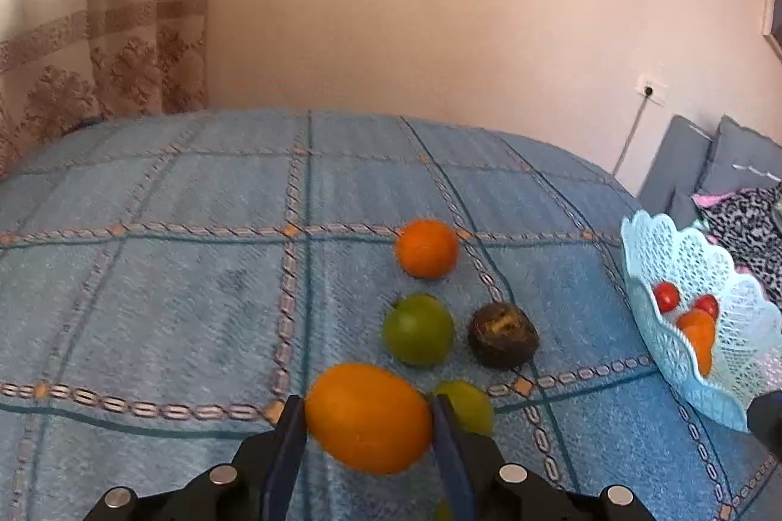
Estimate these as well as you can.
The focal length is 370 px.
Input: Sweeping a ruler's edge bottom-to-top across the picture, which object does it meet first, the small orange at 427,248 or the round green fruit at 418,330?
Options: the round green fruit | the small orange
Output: the round green fruit
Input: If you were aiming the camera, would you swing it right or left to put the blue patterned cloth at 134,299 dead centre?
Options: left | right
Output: left
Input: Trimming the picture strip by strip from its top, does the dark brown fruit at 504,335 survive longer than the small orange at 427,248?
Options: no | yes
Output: yes
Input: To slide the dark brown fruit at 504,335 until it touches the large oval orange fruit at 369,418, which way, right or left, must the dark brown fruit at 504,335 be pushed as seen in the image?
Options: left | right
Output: left
